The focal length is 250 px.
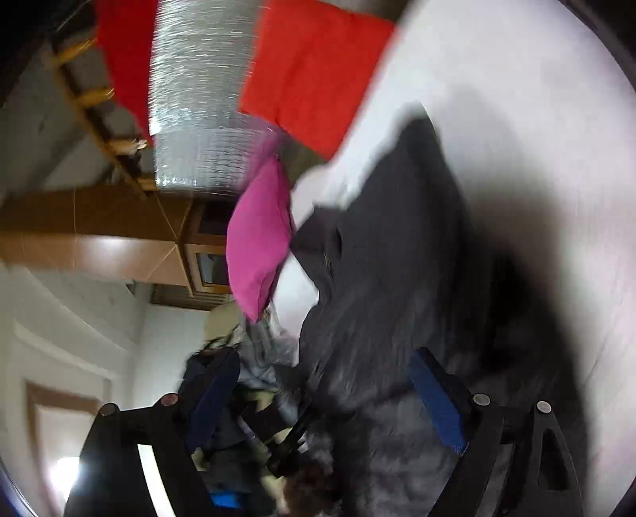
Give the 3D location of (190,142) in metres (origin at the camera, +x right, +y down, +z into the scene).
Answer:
(-0.459, -0.480, 0.660)

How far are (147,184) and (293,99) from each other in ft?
2.656

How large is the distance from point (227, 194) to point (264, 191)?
1.264 feet

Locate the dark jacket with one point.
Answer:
(397,259)

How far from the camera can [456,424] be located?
68 millimetres

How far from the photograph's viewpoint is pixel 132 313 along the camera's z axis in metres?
3.257

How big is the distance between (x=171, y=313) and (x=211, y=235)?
3753mm

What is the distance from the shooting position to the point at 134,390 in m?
2.936

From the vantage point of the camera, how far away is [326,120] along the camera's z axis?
452 mm

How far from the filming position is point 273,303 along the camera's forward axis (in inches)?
26.35

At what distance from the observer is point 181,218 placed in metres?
0.875

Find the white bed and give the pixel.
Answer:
(536, 158)

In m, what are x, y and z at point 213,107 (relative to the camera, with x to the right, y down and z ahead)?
(-0.344, -0.546, 0.569)

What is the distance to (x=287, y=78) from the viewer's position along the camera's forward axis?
425mm

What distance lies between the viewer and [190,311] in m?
3.894

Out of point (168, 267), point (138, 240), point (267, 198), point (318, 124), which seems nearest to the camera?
point (318, 124)

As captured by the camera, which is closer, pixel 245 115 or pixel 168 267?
pixel 245 115

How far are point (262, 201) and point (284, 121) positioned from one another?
0.723 ft

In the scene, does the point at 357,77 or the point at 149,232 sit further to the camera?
the point at 149,232
